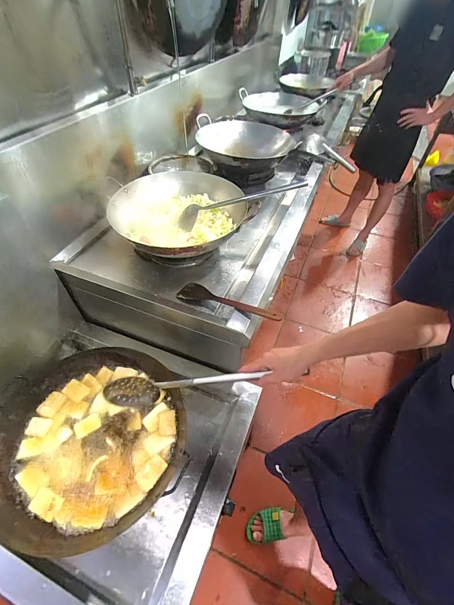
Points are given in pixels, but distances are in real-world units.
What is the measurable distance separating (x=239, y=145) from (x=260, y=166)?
1.140 feet

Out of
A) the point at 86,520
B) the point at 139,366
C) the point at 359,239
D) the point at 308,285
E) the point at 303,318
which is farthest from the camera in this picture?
the point at 359,239

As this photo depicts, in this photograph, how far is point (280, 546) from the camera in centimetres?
110.7

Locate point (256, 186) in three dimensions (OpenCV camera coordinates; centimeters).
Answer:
(16.2, -63.9, 156.4)

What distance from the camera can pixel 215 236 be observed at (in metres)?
1.029

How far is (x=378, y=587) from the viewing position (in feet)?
1.256

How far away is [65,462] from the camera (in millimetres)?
730

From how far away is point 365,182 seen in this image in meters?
2.386

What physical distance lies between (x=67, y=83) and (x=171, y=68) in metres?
0.652

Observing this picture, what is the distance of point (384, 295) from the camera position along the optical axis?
205.1cm

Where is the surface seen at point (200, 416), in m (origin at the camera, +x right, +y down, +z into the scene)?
(-0.086, 0.366, 0.911)

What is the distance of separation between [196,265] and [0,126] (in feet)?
2.954

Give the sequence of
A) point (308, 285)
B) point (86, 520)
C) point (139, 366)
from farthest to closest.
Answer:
point (308, 285), point (139, 366), point (86, 520)

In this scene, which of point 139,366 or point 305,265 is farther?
point 305,265

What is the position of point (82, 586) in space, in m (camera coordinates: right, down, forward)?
(-0.333, 0.655, 0.653)

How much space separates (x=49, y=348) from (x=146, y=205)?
0.653 meters

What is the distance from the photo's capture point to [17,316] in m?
0.924

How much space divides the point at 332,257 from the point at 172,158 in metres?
1.491

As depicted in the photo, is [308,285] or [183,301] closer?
[183,301]

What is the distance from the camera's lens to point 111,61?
1048 mm

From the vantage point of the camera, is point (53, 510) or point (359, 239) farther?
point (359, 239)

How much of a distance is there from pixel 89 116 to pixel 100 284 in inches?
26.05

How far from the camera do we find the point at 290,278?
2129 mm
